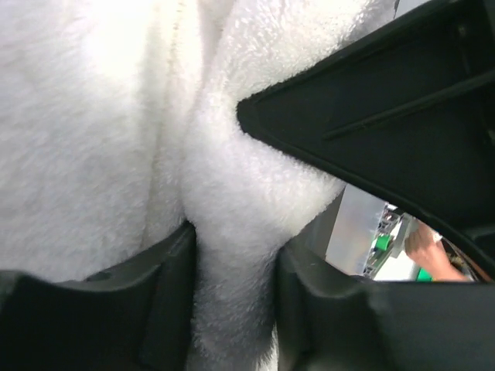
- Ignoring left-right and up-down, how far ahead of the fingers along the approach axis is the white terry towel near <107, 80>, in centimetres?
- 1.1 centimetres or so.
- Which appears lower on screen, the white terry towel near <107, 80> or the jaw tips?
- In the picture, the jaw tips appear lower than the white terry towel near <107, 80>.
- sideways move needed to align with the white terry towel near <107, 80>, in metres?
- Just about 0.042 metres to the left.
